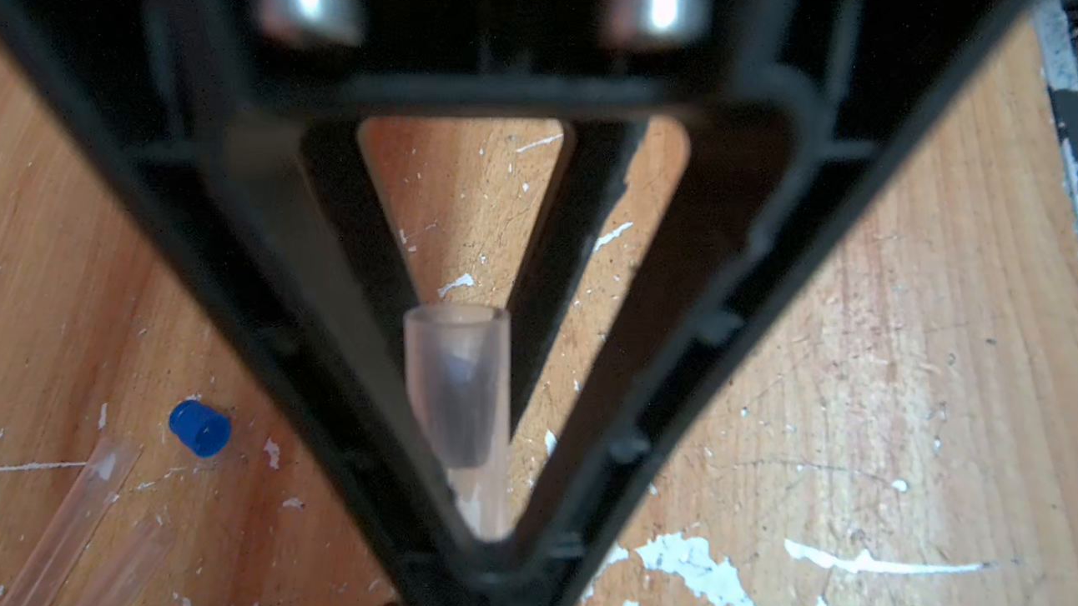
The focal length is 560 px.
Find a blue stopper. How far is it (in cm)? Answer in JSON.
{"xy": [198, 426], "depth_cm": 21.5}
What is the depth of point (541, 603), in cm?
7.9
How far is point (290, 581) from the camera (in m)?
0.199
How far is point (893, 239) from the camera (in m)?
0.194
